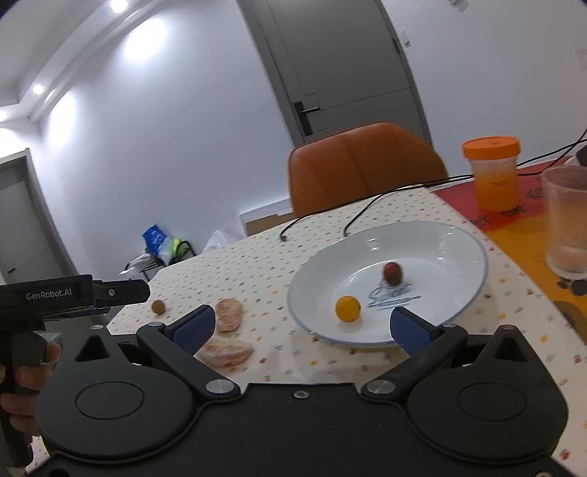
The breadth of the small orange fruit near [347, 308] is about 2.4 centimetres.
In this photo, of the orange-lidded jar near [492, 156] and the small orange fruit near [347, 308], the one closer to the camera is the small orange fruit.
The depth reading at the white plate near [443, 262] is 27.9 centimetres.
